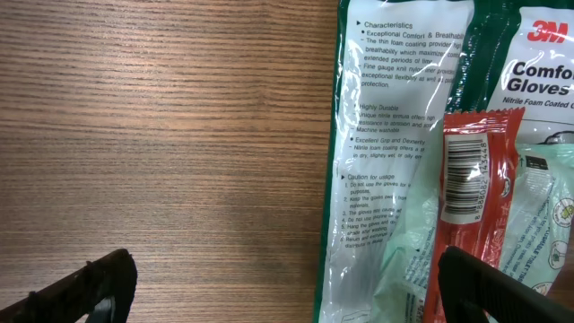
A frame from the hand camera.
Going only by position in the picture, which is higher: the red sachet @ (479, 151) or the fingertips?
the red sachet @ (479, 151)
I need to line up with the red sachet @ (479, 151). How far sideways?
right 2.6in
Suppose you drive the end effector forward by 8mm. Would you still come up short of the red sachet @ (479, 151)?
yes
